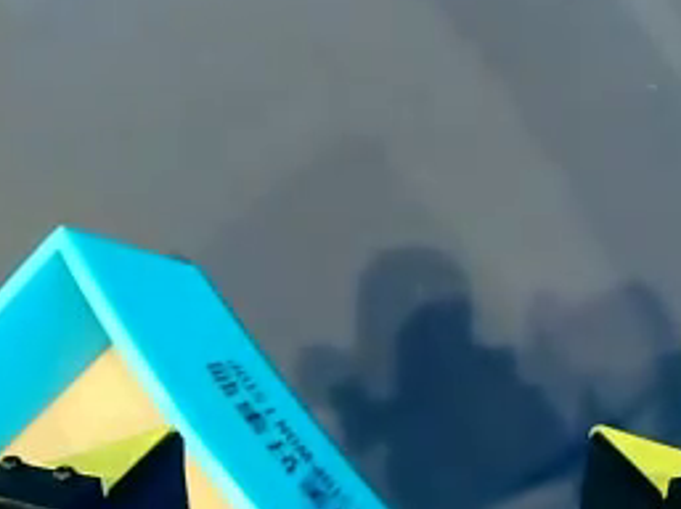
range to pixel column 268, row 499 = 21.5 cm
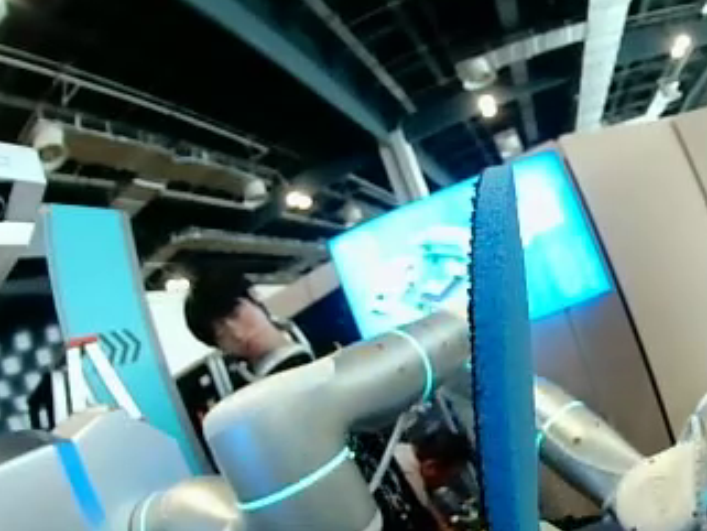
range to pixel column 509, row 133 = 705.2 cm
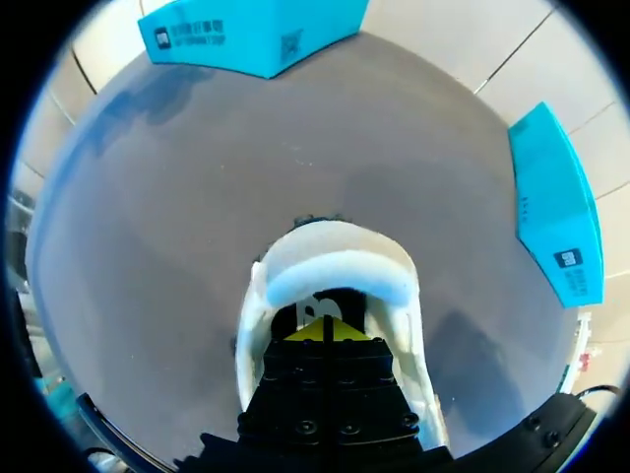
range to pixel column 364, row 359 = 7.5 cm
